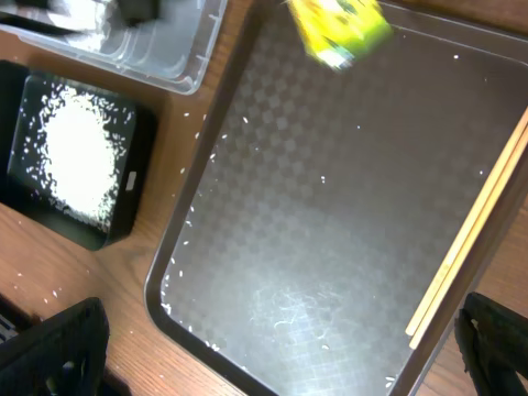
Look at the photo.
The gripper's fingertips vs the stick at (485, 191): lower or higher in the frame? Lower.
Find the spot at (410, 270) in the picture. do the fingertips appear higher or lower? Lower.
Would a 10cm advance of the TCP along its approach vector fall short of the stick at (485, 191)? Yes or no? Yes.
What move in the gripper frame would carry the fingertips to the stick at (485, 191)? Right by 17.6cm / down by 5.0cm / forward by 20.5cm.
